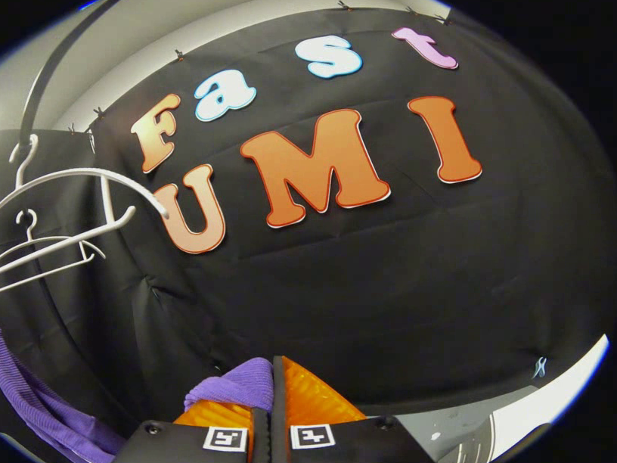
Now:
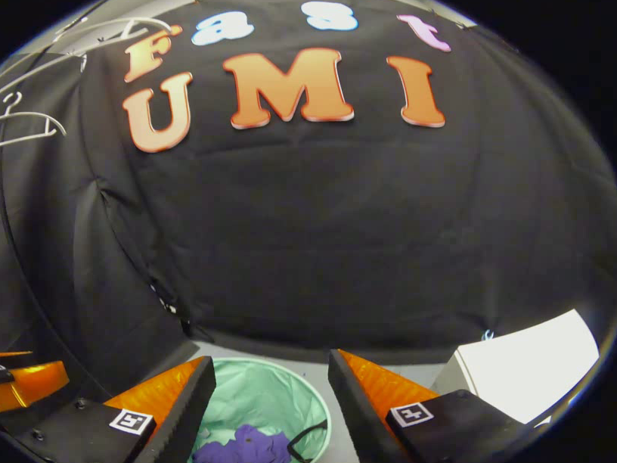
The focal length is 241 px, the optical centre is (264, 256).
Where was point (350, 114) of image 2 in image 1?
[387, 192]
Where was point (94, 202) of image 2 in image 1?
[148, 299]
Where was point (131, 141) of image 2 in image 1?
[171, 241]
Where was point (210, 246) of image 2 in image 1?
[271, 336]
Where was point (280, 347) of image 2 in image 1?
hidden
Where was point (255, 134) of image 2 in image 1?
[294, 232]
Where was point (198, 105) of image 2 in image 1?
[227, 202]
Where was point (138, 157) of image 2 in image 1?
[182, 257]
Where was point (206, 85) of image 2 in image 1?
[229, 176]
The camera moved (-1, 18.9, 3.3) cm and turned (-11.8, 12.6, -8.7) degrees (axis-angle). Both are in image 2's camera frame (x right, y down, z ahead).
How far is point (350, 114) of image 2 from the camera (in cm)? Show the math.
In image 1: (387, 192)
Lens distortion: too large to triangulate
Depth ≈ 56.1 cm
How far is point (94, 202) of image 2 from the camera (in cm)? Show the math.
In image 1: (148, 299)
Lens distortion: too large to triangulate
Depth ≈ 79.3 cm
